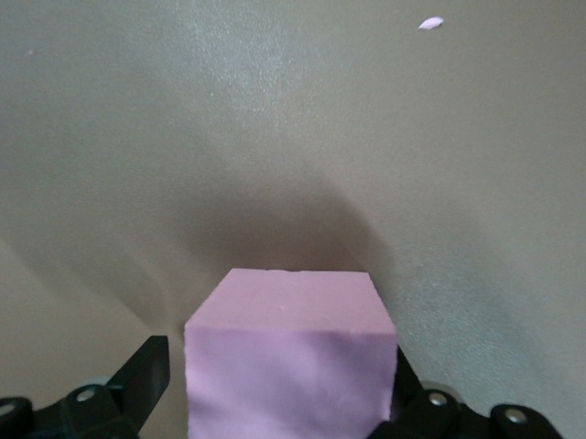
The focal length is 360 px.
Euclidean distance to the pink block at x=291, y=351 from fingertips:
3 in
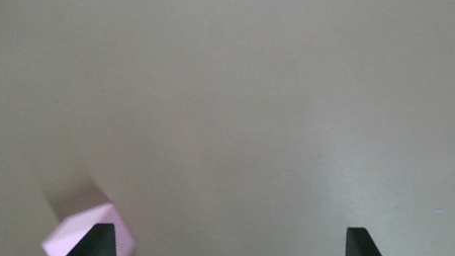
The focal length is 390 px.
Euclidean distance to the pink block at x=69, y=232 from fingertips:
14 in
